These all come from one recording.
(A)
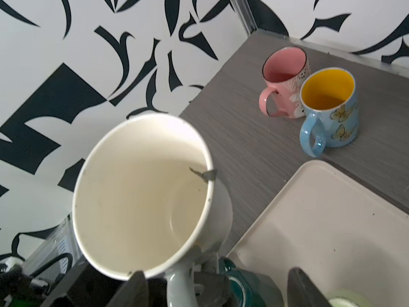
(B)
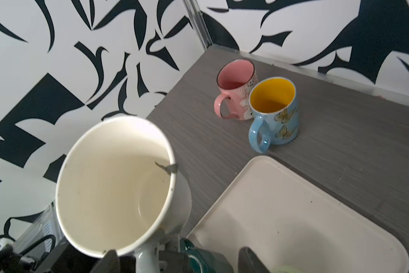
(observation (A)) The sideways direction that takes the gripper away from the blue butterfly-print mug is left.
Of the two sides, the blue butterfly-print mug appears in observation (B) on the right.
